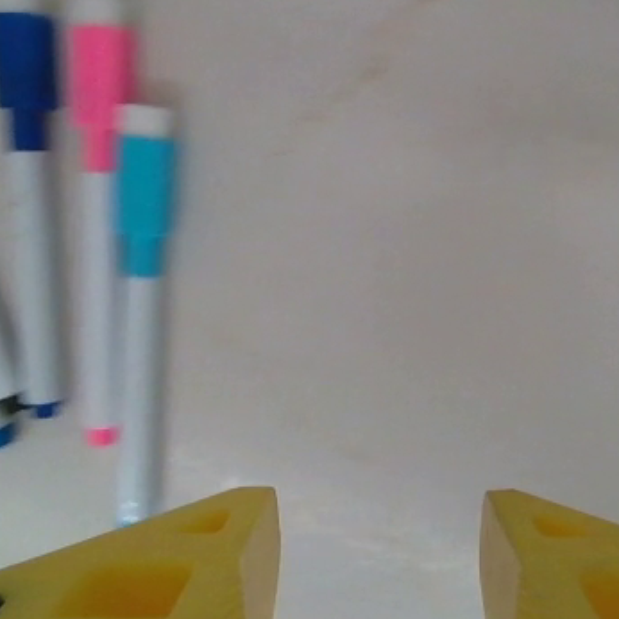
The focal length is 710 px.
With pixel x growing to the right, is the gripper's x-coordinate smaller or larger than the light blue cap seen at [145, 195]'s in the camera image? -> larger
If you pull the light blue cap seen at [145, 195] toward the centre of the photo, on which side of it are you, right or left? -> right
